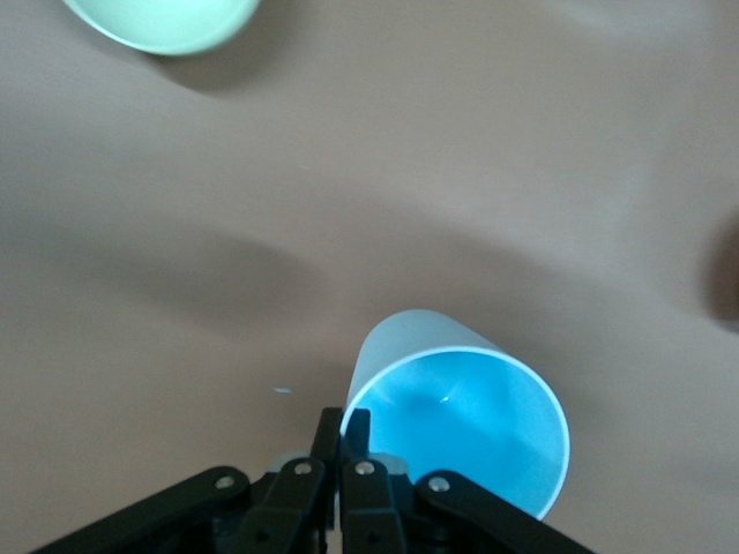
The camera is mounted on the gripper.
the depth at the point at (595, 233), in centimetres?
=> 41.2 centimetres
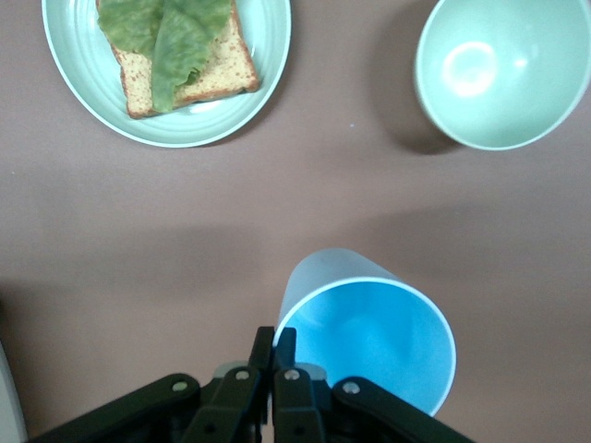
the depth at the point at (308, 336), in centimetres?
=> 22.4 centimetres
